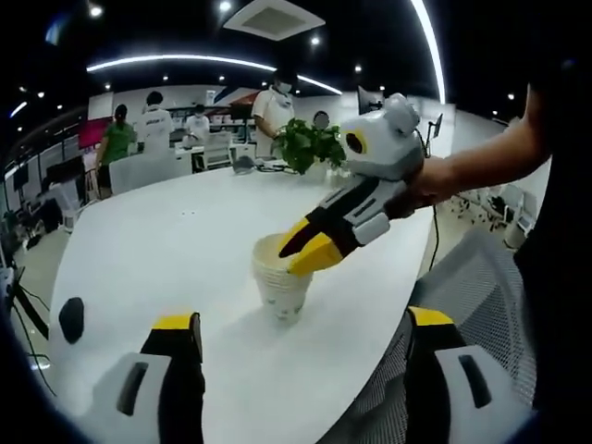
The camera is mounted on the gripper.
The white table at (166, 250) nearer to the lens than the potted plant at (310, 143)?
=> yes
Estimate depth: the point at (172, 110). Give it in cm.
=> 360.5 cm
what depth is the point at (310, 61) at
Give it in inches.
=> 139.8 in
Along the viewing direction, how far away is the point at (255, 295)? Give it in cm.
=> 29.2 cm
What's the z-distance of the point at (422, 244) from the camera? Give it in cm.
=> 45.4 cm
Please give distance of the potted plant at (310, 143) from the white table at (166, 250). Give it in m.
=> 0.653 m
